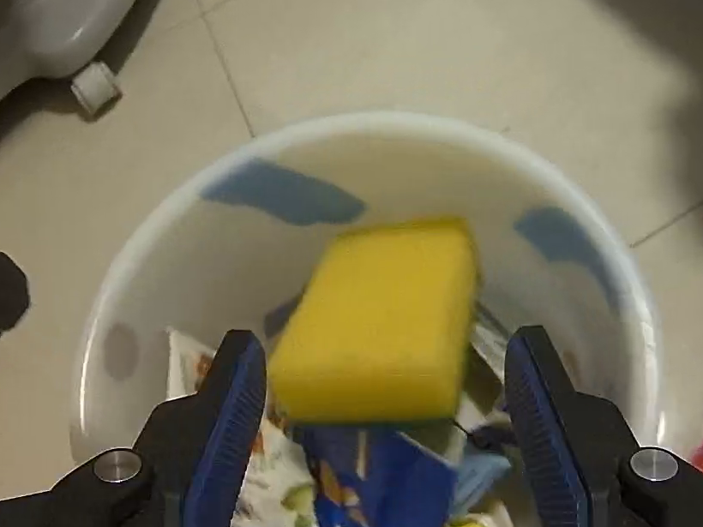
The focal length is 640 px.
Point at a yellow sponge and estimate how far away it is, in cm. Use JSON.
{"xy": [373, 344], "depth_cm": 19.7}
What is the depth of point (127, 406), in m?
0.192
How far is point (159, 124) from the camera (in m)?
0.727
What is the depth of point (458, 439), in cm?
19.3
